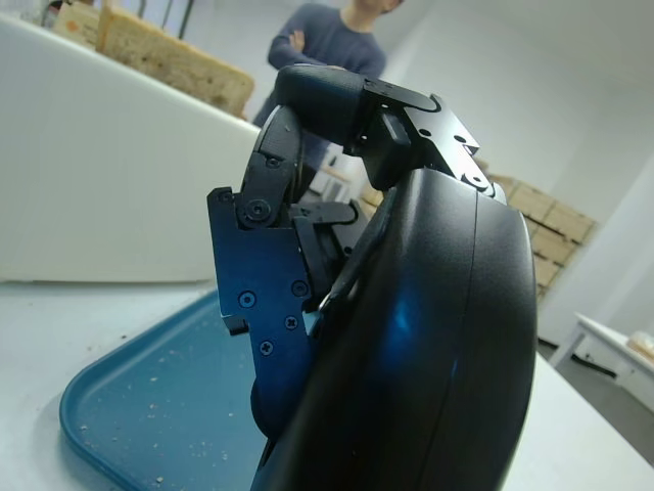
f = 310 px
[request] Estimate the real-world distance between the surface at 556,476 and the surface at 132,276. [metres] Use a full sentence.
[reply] The surface at 556,476 and the surface at 132,276 sit about 0.452 metres from each other.
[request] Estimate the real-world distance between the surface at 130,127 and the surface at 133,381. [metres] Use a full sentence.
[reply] The surface at 130,127 and the surface at 133,381 sit about 0.162 metres from each other.
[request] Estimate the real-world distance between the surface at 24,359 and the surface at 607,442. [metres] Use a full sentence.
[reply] The surface at 24,359 and the surface at 607,442 sit about 0.654 metres from each other.
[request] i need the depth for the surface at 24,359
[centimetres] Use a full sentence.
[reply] In camera coordinates, the surface at 24,359 has a depth of 17.0 centimetres.
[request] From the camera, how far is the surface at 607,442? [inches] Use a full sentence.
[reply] From the viewpoint of this photo, the surface at 607,442 is 16.2 inches away.
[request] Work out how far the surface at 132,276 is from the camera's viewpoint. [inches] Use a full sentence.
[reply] The distance between the lens and the surface at 132,276 is 10.2 inches.
